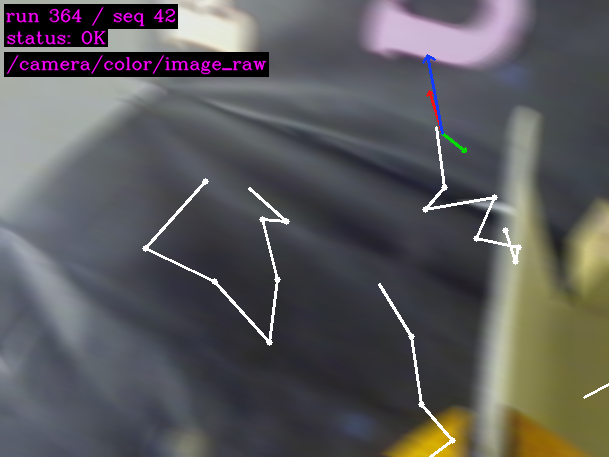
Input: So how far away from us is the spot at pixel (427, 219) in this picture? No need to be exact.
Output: 41 inches
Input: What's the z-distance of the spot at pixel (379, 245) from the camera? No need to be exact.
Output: 39 inches
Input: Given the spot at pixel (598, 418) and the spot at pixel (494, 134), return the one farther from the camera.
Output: the spot at pixel (494, 134)
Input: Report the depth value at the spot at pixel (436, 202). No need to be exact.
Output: 41 inches
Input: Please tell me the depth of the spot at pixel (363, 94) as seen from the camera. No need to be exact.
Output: 41 inches
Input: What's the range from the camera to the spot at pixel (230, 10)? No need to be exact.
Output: 40 inches
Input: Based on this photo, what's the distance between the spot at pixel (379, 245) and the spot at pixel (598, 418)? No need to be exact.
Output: 29 inches
